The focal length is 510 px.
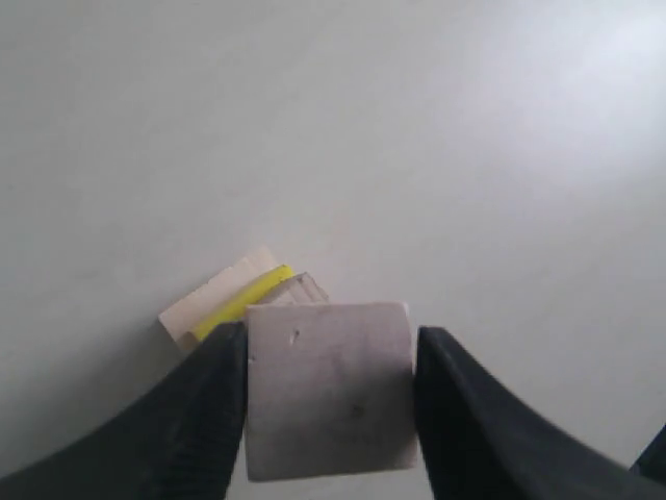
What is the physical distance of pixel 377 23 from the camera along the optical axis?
0.502 m

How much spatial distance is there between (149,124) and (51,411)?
8.79 inches

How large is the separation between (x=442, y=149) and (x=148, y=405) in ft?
1.475

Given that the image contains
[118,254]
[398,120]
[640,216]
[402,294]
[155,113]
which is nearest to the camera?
[118,254]

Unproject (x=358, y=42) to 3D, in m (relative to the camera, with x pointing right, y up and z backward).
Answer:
(0.026, 0.176, -0.491)

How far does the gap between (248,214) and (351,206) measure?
0.092m

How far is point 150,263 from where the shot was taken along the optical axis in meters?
0.395

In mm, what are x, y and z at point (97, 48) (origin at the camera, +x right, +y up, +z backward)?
(-188, 144, -417)

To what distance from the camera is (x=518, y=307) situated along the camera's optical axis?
1.596 feet

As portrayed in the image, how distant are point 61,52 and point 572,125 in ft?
1.613

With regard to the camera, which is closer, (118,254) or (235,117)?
(118,254)

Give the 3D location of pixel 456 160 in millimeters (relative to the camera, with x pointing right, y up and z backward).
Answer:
(121, 64, -498)

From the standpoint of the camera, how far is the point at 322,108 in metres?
0.466

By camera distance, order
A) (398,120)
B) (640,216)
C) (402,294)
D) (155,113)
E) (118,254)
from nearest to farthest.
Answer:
(118,254) < (155,113) < (402,294) < (398,120) < (640,216)

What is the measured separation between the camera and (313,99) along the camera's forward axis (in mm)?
465

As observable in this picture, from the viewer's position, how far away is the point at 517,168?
51.9 centimetres

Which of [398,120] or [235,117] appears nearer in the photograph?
[235,117]

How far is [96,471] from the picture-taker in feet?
0.209

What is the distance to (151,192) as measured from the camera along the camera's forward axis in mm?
406

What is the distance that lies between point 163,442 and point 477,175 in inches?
18.49

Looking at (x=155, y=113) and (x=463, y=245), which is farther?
(x=463, y=245)

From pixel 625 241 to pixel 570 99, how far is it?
0.161m

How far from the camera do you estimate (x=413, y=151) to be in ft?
1.594
